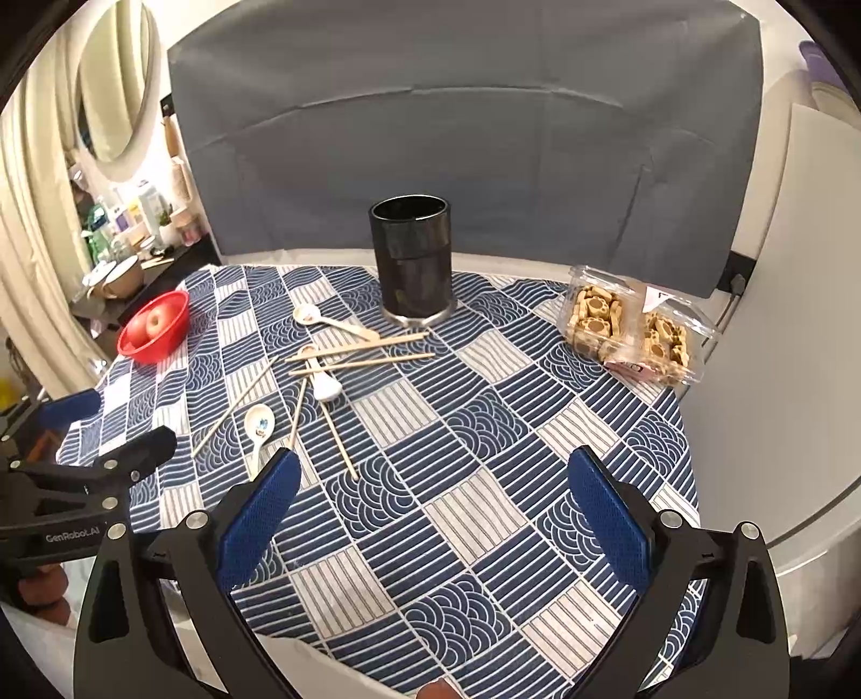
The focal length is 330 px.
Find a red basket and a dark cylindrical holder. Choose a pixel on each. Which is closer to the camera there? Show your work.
Red basket: pixel (160, 348), depth ≈ 42.7 cm
Dark cylindrical holder: pixel (410, 229), depth ≈ 36.8 cm
Compare the depths: 36.8 < 42.7
Closer to the camera: dark cylindrical holder
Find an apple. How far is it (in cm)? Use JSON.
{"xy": [162, 314], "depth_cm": 43.2}
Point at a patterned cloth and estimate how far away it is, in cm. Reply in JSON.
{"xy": [458, 564], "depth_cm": 24.9}
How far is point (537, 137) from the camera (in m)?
0.400
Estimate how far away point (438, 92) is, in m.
0.383
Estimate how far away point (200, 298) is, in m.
0.561
